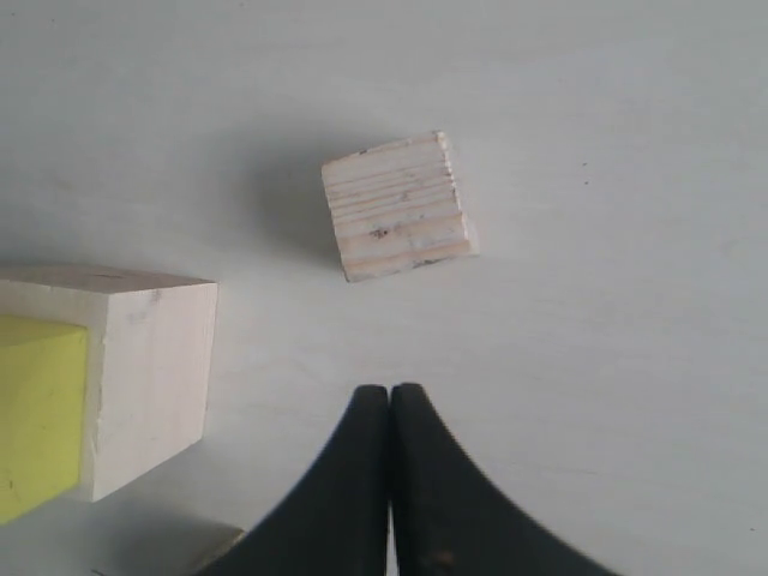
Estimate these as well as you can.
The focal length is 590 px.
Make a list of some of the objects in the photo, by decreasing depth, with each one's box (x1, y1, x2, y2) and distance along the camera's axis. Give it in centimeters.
- wooden block: [0, 266, 217, 500], 24.6 cm
- wooden block: [323, 132, 476, 282], 22.2 cm
- yellow block: [0, 316, 88, 523], 19.9 cm

